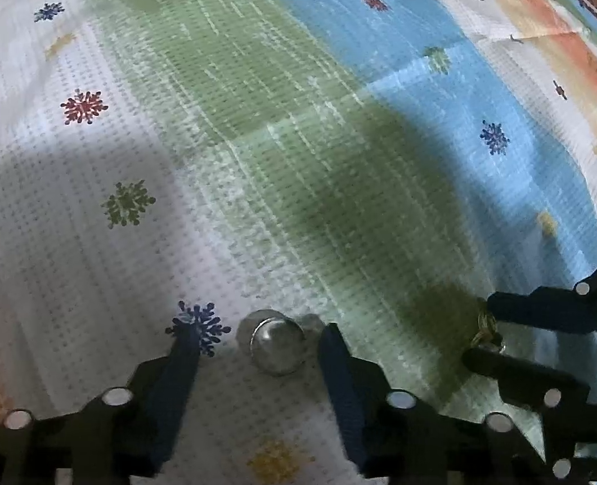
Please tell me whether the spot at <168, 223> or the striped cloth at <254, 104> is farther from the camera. striped cloth at <254, 104>
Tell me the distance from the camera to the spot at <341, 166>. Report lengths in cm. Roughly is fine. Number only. 15
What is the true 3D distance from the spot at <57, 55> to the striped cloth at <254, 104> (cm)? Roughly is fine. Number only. 12
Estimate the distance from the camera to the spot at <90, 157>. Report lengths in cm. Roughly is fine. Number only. 13
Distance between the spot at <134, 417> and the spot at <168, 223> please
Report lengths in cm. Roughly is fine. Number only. 8
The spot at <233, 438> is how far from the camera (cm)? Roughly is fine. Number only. 11
